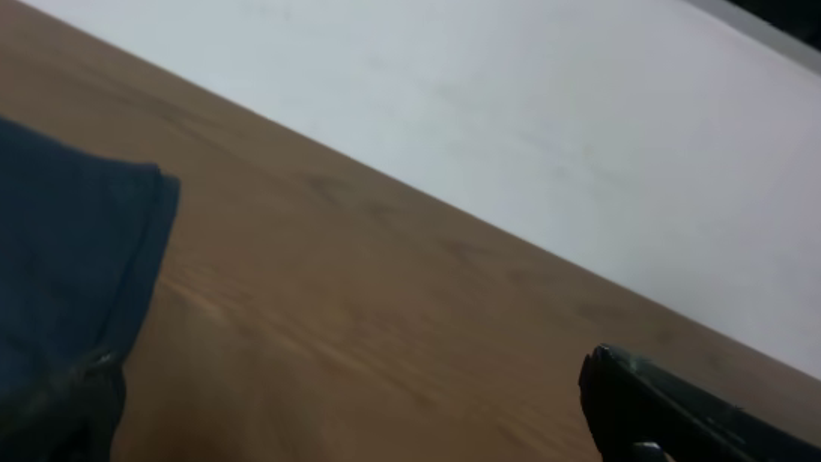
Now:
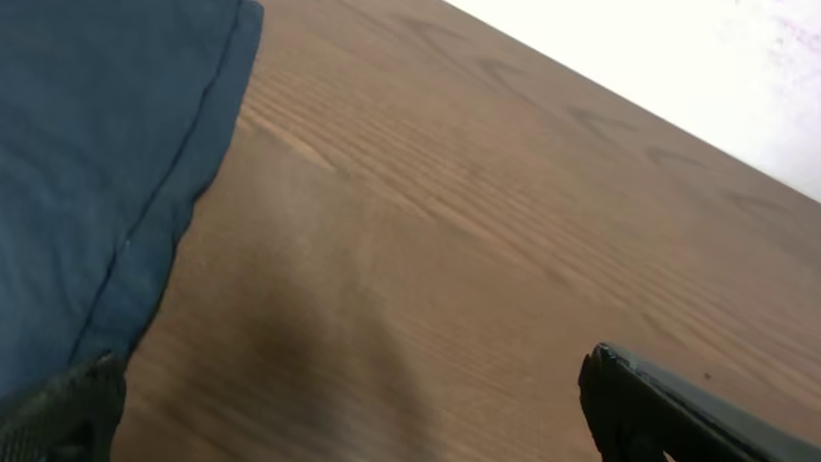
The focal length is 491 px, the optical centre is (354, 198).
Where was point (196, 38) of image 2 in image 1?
[120, 217]
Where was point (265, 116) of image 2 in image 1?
[179, 282]
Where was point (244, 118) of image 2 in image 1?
[161, 285]
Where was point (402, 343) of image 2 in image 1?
out of view
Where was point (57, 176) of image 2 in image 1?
out of view
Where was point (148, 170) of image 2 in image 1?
[74, 345]
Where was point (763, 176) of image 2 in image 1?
[610, 285]
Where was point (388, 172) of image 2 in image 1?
[282, 320]
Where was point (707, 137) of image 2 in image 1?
[563, 255]
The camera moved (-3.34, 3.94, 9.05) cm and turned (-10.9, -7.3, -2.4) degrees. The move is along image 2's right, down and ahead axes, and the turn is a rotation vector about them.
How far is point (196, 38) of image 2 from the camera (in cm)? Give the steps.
Same point in image 1: (120, 217)
Lens distortion: small
With the camera's turn undone = (120, 217) rotated by (10.9, 7.3, 2.4) degrees = (192, 116)
Parallax in y = 116 − 38 = 78 px
Pixels from centre = 116 − 198 = -82 px
Depth = (focal length × move down − pixels from centre × move ahead) / parallax = (491 × 3.94 − (-82) × 9.05) / 78 = (1934.54 − (-742.1)) / 78 = 2676.64 / 78 = 34.3 cm
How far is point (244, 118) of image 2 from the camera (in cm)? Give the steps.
Same point in image 1: (161, 285)
Lens distortion: small
With the camera's turn undone = (161, 285) rotated by (10.9, 7.3, 2.4) degrees = (231, 183)
Parallax in y = 183 − 118 = 65 px
Pixels from centre = 183 − 198 = -15 px
Depth = (focal length × move down − pixels from centre × move ahead) / parallax = (491 × 3.94 − (-15) × 9.05) / 65 = (1934.54 − (-135.75)) / 65 = 2070.29 / 65 = 31.9 cm
